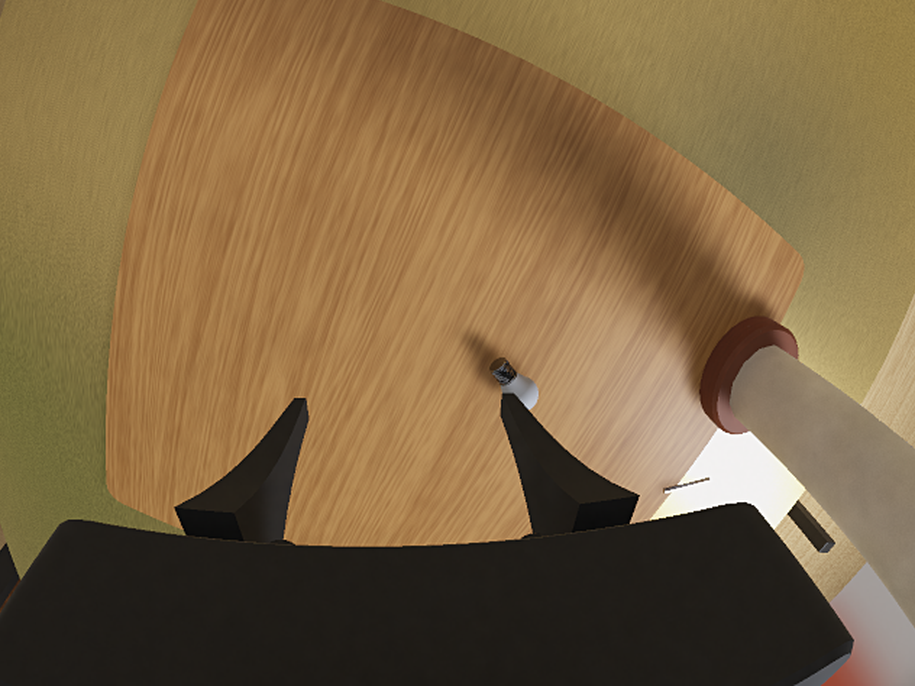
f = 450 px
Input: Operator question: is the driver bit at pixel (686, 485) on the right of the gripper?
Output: yes
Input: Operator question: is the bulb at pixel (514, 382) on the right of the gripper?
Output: yes
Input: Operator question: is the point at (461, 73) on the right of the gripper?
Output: yes
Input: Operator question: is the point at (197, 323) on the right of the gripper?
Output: no
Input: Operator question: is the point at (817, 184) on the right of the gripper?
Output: yes
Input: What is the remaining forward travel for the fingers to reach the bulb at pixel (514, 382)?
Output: 12.1 cm
